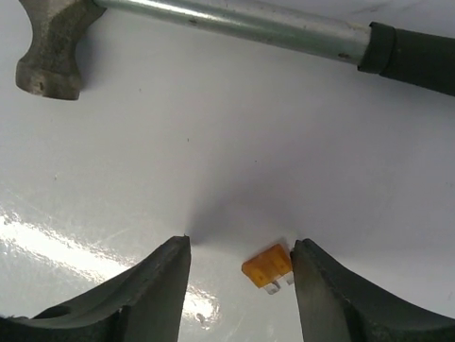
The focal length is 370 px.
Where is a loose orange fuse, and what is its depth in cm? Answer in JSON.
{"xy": [265, 267], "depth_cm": 15.4}
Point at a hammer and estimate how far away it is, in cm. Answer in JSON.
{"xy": [227, 19], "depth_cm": 11.5}
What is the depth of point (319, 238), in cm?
14.9
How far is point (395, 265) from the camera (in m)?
0.151
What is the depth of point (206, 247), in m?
0.155
